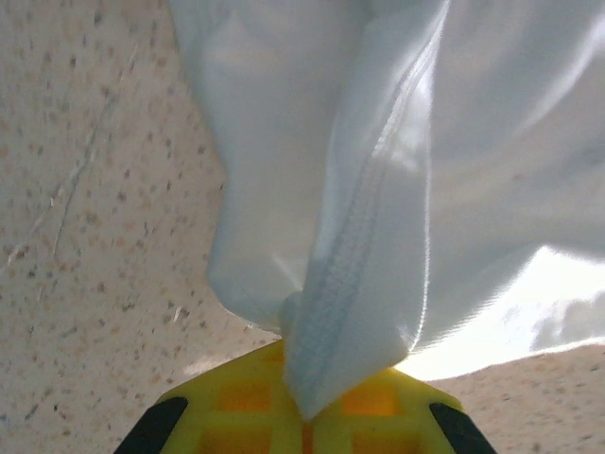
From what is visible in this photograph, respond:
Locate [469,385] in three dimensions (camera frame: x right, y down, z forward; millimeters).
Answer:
(78, 74, 171)

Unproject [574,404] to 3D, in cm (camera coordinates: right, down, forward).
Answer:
(13.4, 8.8, 18.0)

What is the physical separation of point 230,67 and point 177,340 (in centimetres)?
11.2

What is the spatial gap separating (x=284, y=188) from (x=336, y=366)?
0.294 feet

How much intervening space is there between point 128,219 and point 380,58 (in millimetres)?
119

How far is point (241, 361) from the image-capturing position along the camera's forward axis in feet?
0.252

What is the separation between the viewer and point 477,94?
155mm

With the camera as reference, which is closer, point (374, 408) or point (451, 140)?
point (374, 408)

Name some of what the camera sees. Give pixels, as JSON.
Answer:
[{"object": "t-shirt", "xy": [378, 190]}]

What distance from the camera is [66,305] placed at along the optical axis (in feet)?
0.468

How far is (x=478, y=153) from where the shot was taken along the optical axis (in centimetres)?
15.4

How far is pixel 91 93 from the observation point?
0.139m

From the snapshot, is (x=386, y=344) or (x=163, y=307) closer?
(x=386, y=344)

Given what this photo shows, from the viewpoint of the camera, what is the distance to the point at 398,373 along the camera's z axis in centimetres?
7.3

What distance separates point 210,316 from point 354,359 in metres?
0.090

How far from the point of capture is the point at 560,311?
16.7cm

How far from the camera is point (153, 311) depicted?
148 mm

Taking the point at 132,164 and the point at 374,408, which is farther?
the point at 132,164
